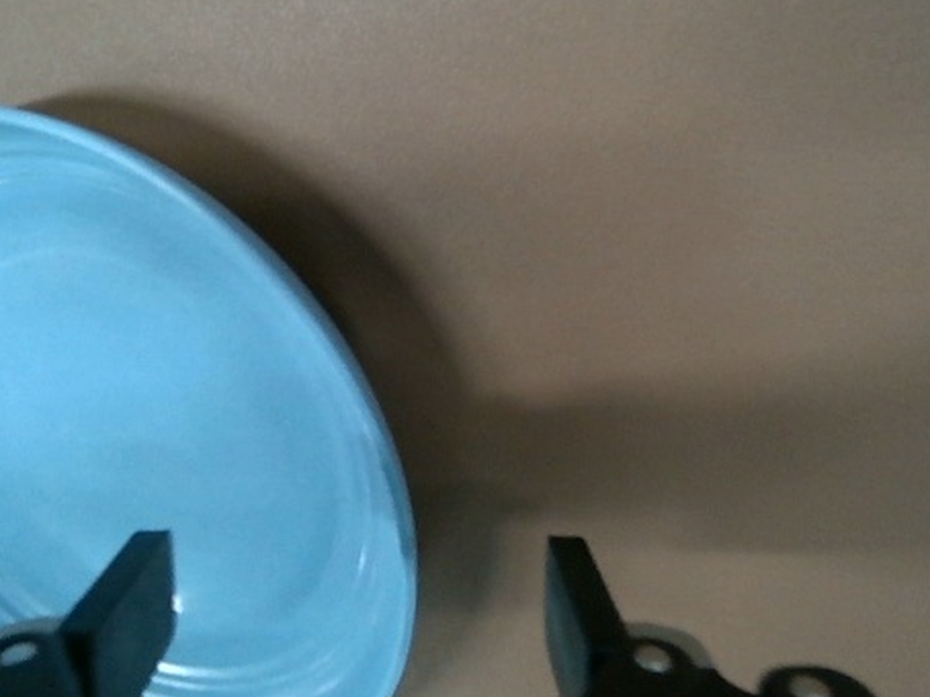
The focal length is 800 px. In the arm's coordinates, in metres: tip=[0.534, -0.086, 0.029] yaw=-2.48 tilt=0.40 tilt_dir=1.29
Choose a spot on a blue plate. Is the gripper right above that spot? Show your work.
Blue plate: at (35, 355)
Going straight down, the gripper lands at: (399, 507)
Offset right in the picture ≈ -0.108 m
Offset up in the picture ≈ 0.019 m
Picture right, in the arm's axes = (cos(yaw), sin(yaw)) = (cos(-2.48), sin(-2.48)) = (-0.789, -0.614)
Picture up, in the arm's axes = (-sin(yaw), cos(yaw)) = (0.614, -0.789)
Move = offset right · picture right + offset up · picture up = -0.108 · (-0.789, -0.614) + 0.019 · (0.614, -0.789) = (0.097, 0.051) m
Target = tip + move = (0.534, -0.086) + (0.097, 0.051) = (0.631, -0.035) m
Length of the move = √(0.097² + 0.051²) = 0.110 m
Lined up (within 0.02 m)? 0.110 ≥ 0.02, so no
